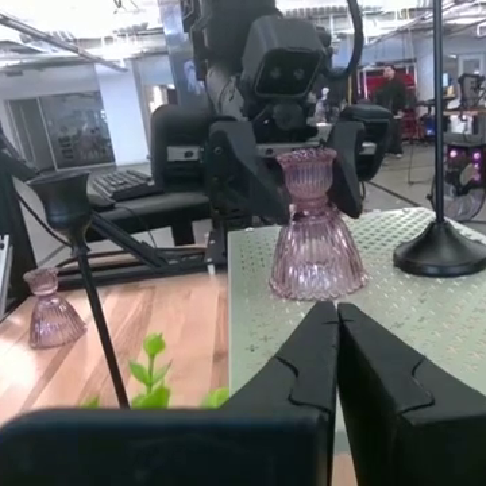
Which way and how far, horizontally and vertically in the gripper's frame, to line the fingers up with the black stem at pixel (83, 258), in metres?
You'd move 0.132 metres left and 0.038 metres down.

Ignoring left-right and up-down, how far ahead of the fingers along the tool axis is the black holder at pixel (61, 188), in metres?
About 0.131 metres, forward only.

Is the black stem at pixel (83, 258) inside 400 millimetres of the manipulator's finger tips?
yes

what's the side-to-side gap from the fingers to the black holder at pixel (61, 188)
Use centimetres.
Just about 13.5 centimetres left.

